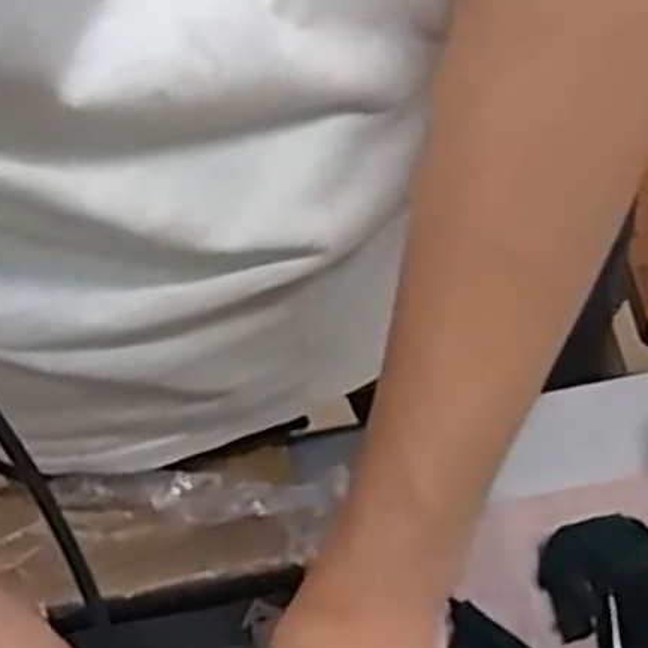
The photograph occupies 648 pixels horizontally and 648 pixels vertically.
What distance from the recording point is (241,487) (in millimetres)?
502

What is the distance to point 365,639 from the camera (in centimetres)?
38.5

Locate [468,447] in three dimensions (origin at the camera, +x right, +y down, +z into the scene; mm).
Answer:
(46, 39, 357)

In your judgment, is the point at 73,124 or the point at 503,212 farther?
the point at 503,212

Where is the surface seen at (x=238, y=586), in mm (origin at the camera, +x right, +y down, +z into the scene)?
(-38, 118, 504)

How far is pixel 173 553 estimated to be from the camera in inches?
20.06

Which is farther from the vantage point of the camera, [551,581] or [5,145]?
[551,581]

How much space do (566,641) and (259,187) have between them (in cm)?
29.7

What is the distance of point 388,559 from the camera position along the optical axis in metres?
0.380

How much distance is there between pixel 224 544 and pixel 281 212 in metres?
0.200

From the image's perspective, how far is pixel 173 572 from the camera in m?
0.504

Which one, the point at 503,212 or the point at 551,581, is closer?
the point at 503,212

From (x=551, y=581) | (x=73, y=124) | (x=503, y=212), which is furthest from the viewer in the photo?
(x=551, y=581)

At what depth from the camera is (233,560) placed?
501mm

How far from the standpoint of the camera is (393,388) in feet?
1.199

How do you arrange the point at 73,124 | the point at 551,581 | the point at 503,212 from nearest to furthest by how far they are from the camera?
the point at 73,124 < the point at 503,212 < the point at 551,581

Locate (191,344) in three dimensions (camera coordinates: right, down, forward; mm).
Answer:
(-47, 8, 414)

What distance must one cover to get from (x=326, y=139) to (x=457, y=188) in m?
0.049

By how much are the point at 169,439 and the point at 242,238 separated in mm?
164

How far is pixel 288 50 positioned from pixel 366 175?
68mm

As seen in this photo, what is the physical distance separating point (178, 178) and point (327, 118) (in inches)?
2.09

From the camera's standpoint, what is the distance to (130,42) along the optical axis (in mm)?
286

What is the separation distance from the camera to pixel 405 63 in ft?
1.197
